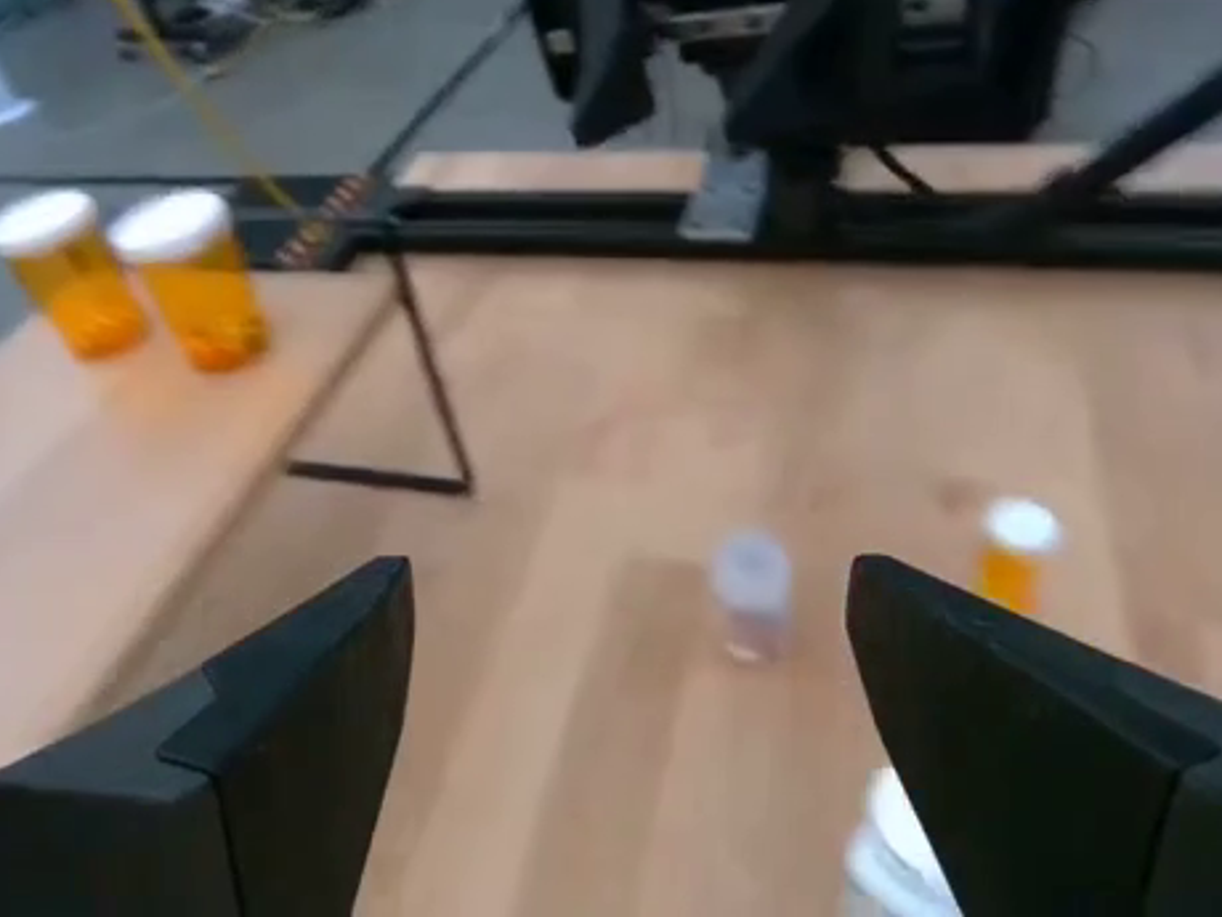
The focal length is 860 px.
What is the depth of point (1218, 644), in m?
0.363
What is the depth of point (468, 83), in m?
3.200
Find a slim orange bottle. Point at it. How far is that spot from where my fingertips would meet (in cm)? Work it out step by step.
Where the fingertips would meet: pixel (628, 597), depth ≈ 11.0 cm
Slim orange bottle: pixel (174, 235), depth ≈ 33.5 cm
Ahead = object depth - fingertip depth = 33.5 - 11.0 = 22.5 cm
Right of the fingertips ≈ -15.7 cm
Down from the fingertips ≈ -10.2 cm
Total distance = sqrt(ahead^2 + right^2 + down^2) = sqrt(22.5^2 + (-15.7)^2 + (-10.2)^2) = 29.3 cm
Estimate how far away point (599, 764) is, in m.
0.371
